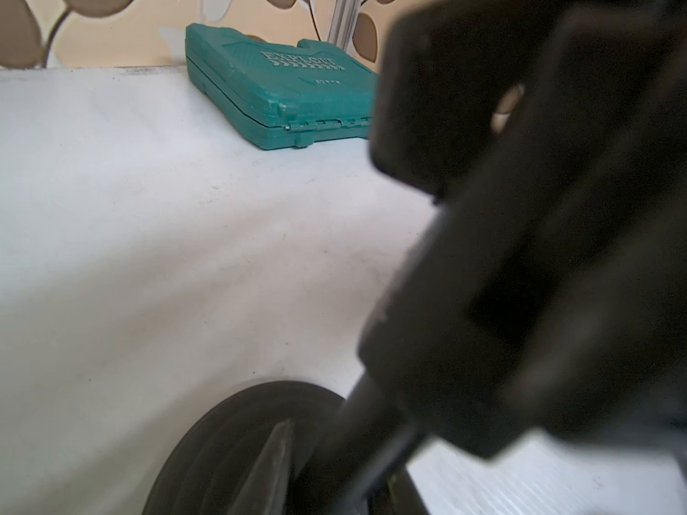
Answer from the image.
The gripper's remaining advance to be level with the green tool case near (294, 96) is 28 cm.
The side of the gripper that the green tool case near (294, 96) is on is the left.
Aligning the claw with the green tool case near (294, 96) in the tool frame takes 4 cm to the left and 10 cm up.
